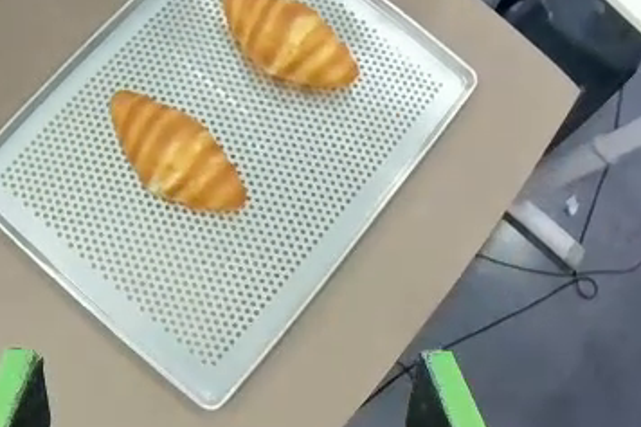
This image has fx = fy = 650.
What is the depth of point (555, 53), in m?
1.21
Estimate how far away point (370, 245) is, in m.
0.57
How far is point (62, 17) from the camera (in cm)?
61.0
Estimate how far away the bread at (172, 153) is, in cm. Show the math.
Physical size: about 12.9 cm
Edge pixels: (129, 90), (212, 210)
Size in the image = sqrt((212 - 129)^2 + (210 - 90)^2) = 146 px
Distance = focal length * physical size / size in the image = 650 * 12.9 / 146 = 57.4 cm
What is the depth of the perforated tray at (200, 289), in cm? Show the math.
Physical size: about 30.6 cm
Edge pixels: (96, 36), (348, 249)
Size in the image = sqrt((348 - 96)^2 + (249 - 36)^2) = 330 px
Distance = focal length * physical size / size in the image = 650 * 30.6 / 330 = 60.3 cm
